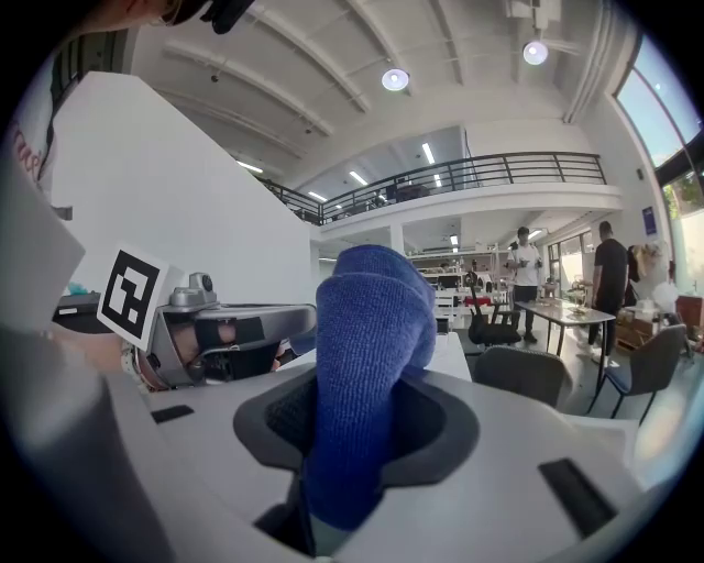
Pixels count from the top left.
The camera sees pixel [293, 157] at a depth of 524.5 cm.
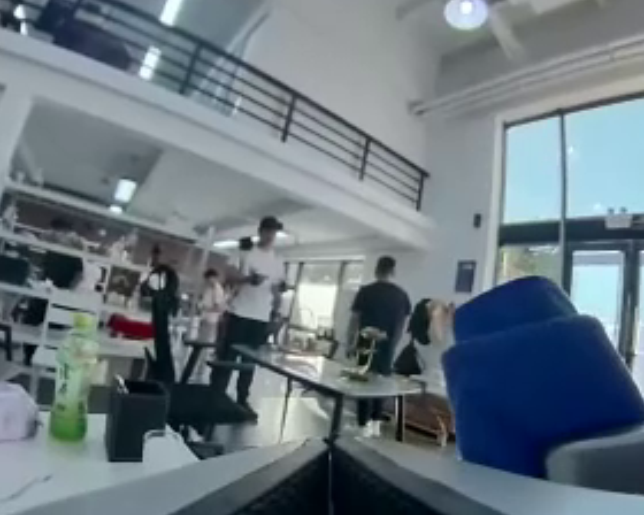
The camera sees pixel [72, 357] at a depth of 46.1 cm.
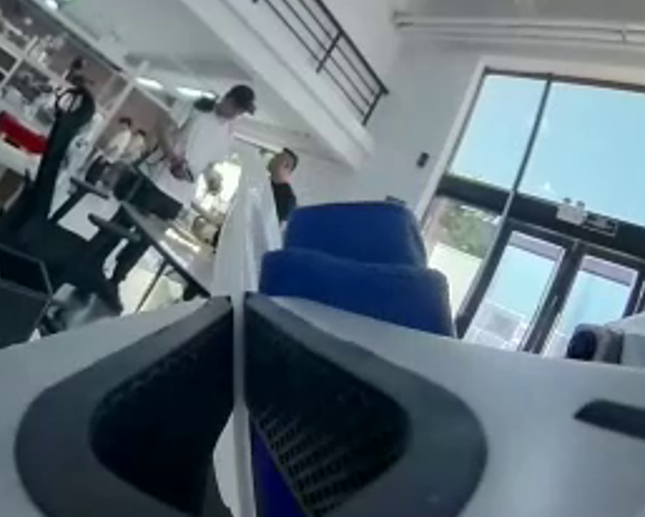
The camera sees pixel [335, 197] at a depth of 517.0 cm.
